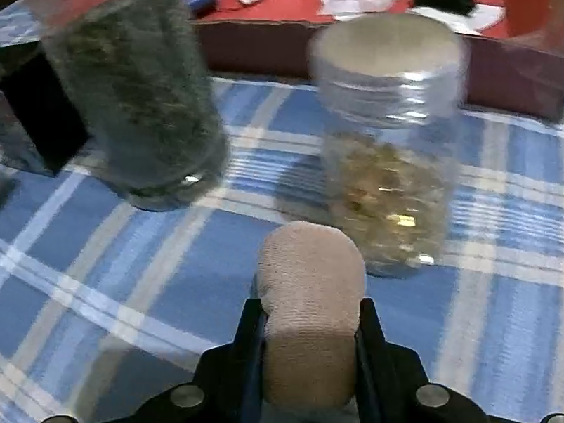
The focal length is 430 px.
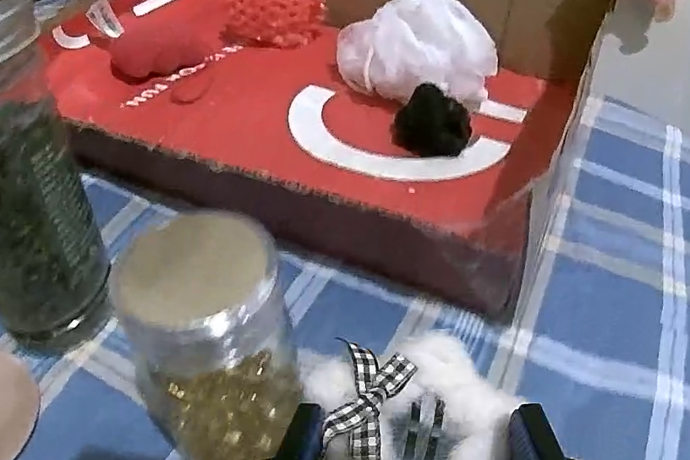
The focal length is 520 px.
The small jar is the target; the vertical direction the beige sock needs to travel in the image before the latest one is up.
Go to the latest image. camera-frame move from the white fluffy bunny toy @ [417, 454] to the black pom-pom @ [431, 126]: 8 mm to the right, 122 mm up and 152 mm forward
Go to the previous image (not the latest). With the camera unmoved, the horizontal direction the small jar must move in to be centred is left.
